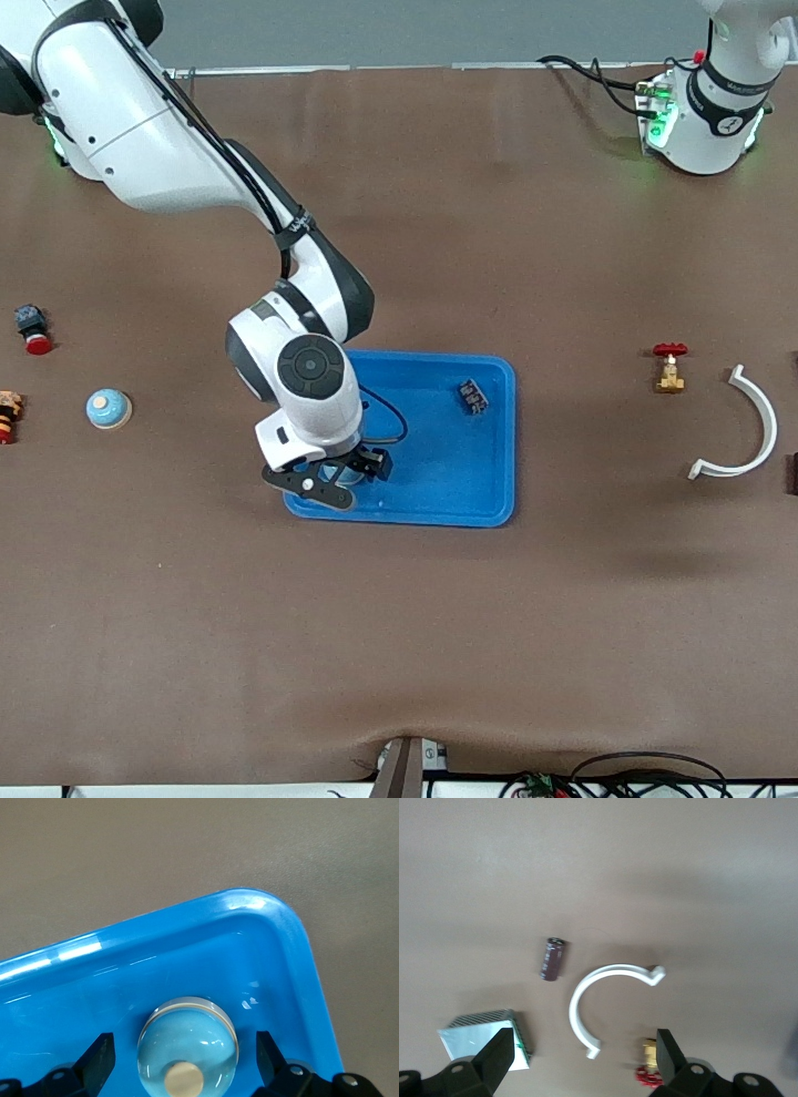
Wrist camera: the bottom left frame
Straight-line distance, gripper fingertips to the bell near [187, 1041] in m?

0.037 metres

